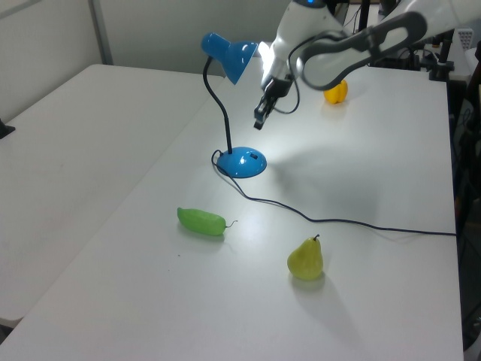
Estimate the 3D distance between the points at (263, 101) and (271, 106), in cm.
3.1
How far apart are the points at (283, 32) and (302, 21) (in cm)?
5.1
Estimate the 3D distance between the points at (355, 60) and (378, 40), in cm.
5.5
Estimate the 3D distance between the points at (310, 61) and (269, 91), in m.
0.191
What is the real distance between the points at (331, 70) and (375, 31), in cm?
10.7
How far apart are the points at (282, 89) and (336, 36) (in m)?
0.186
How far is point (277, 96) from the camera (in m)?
1.103
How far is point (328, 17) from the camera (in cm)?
97.0
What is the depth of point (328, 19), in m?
0.971
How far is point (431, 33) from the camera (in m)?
0.865
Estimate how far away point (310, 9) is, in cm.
94.9
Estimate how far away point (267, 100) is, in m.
1.112
